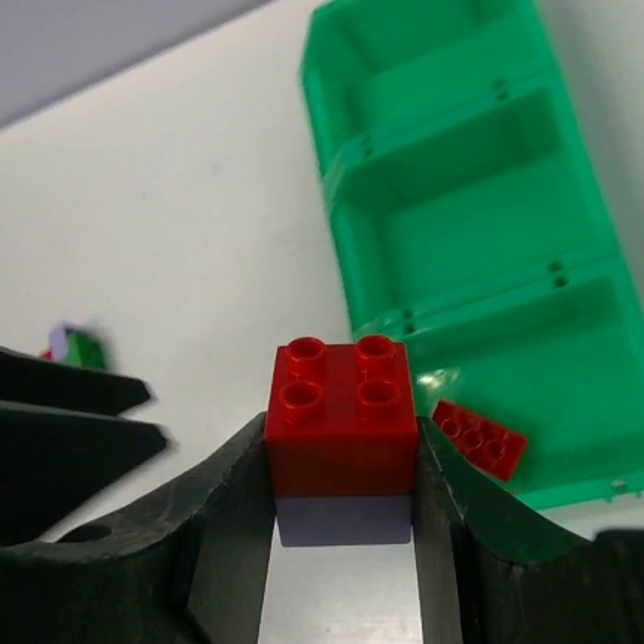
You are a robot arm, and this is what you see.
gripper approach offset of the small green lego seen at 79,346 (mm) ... 256
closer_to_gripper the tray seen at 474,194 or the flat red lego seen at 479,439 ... flat red lego
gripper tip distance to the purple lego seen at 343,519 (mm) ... 23
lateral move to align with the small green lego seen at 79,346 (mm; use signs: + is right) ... -254
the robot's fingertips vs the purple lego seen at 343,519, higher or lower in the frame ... higher
